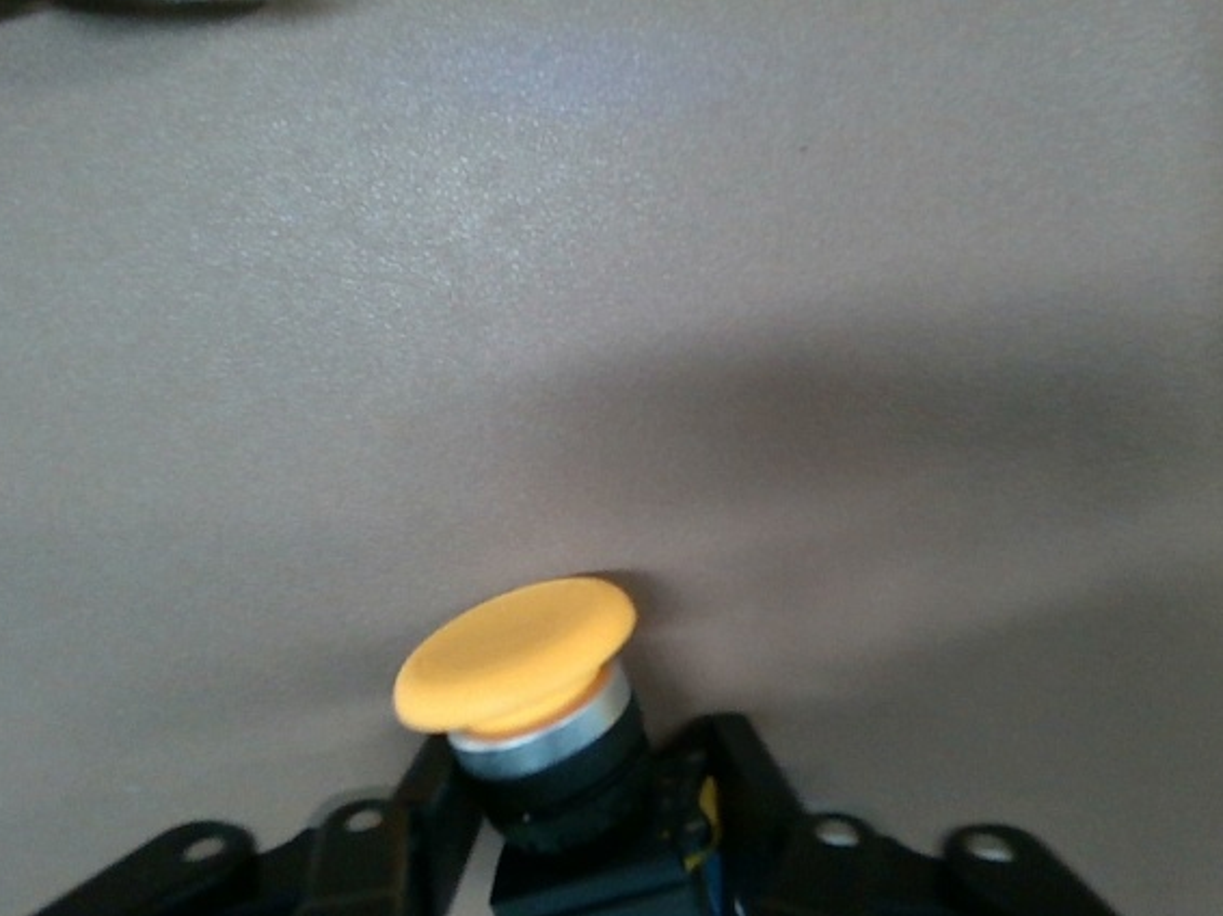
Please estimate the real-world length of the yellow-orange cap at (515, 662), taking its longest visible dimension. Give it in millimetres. Roughly 40 mm at its longest.
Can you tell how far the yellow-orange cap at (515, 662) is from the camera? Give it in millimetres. About 127 mm.
